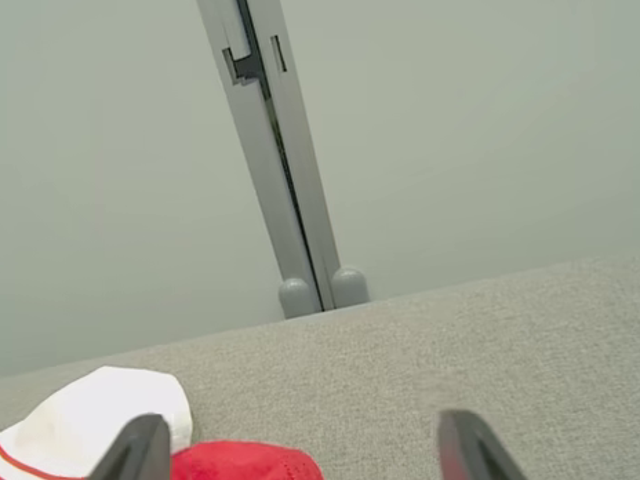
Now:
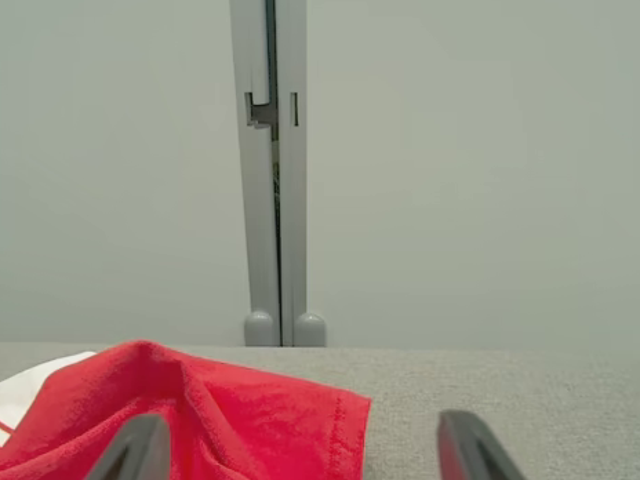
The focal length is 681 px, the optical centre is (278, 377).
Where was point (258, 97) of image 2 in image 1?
[238, 51]
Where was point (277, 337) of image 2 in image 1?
[316, 300]
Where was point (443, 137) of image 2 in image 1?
[447, 43]
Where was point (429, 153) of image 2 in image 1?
[436, 65]
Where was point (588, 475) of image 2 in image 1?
out of view
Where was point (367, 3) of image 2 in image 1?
out of view
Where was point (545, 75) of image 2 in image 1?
out of view
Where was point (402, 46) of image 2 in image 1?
out of view
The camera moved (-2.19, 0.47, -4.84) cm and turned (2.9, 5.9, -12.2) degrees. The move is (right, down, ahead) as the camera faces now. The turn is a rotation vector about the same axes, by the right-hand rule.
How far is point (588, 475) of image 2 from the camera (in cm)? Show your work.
Same point in image 1: out of view, so can't triangulate
Depth: about 37.8 cm
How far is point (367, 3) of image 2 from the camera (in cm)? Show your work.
Same point in image 1: out of view, so can't triangulate
Depth: about 69.6 cm
